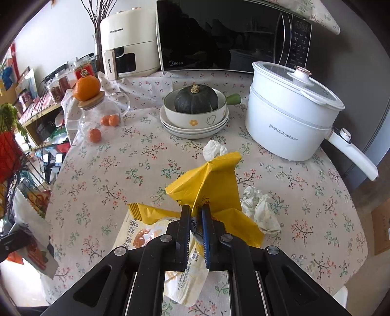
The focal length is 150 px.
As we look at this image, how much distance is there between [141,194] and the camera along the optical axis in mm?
266

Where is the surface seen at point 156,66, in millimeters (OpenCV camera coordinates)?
(-150, -396, 449)

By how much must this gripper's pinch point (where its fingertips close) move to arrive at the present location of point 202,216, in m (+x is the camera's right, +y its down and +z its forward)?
(0.003, -0.004, -0.024)

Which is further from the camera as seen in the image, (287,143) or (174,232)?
(287,143)

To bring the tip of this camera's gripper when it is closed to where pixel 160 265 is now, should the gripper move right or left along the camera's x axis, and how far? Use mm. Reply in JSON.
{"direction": "left", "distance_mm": 18}

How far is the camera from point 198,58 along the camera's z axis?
334 millimetres

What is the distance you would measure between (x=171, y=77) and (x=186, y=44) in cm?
13.1

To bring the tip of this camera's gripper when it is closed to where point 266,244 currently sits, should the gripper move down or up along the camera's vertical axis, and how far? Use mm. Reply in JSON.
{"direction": "down", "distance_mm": 82}

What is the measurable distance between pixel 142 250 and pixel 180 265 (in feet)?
0.083

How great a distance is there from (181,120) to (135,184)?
0.532 feet

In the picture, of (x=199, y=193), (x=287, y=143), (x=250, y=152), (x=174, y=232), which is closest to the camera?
(x=174, y=232)

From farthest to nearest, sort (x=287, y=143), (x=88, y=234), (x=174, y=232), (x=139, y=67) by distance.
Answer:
1. (x=139, y=67)
2. (x=287, y=143)
3. (x=88, y=234)
4. (x=174, y=232)

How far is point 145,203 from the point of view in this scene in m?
0.254

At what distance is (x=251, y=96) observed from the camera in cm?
29.4

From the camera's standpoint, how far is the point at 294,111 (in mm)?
210

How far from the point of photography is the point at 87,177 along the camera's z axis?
0.946 feet

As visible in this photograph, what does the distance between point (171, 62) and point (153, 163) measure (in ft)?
0.957

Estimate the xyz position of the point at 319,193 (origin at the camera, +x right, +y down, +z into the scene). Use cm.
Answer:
(27.8, 5.2, 25.0)

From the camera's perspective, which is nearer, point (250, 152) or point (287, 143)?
point (287, 143)

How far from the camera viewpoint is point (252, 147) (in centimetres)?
33.3

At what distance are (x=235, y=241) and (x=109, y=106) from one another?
1.391ft

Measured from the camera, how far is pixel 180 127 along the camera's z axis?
321mm

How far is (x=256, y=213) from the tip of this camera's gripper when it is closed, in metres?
0.103

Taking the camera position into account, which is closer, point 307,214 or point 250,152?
point 307,214

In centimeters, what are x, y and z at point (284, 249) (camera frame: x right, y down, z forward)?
(14.7, 13.1, 19.3)

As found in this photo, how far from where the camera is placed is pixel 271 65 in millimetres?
266

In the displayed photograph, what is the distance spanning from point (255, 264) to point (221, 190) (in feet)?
0.225
